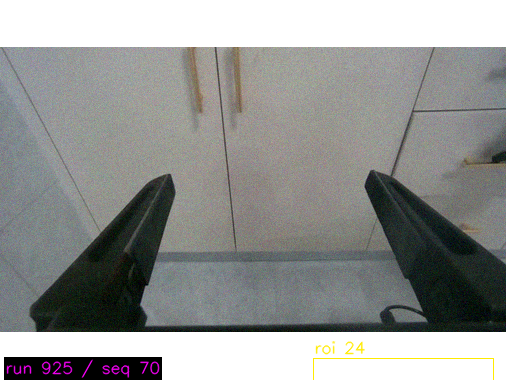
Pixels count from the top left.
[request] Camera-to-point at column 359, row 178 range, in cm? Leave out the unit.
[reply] 65.2
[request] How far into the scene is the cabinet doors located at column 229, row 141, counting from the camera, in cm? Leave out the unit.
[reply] 59.0
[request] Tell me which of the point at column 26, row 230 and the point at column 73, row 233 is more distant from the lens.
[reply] point at column 73, row 233
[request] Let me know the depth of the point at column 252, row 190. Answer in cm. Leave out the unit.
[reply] 67.3
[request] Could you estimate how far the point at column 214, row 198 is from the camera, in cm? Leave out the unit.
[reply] 68.7
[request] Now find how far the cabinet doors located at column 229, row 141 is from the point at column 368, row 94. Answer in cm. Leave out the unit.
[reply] 30.7
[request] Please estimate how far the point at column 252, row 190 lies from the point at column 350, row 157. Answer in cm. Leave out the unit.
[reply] 25.0
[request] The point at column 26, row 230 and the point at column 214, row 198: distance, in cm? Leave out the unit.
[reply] 42.1
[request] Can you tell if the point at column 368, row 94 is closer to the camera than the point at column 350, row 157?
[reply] Yes.
